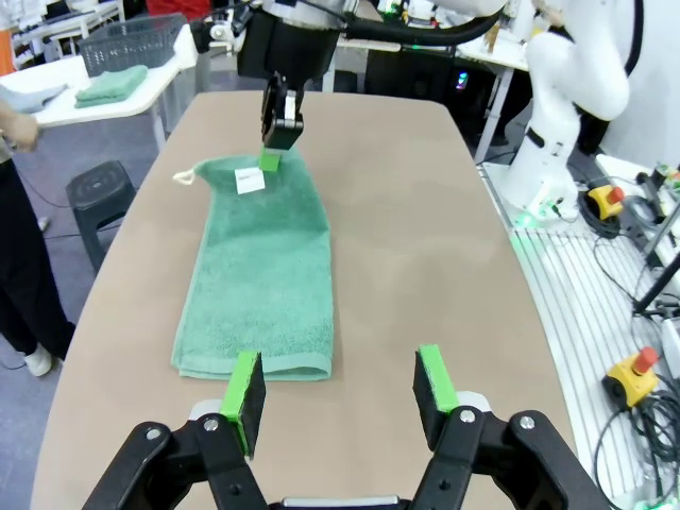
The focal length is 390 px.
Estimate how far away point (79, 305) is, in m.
1.444
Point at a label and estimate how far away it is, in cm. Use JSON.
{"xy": [249, 177], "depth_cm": 42.8}
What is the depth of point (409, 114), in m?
0.812
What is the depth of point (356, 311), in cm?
45.6
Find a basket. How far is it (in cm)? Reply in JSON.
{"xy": [142, 41], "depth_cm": 91.7}
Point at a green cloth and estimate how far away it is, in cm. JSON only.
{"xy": [260, 291], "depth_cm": 46.3}
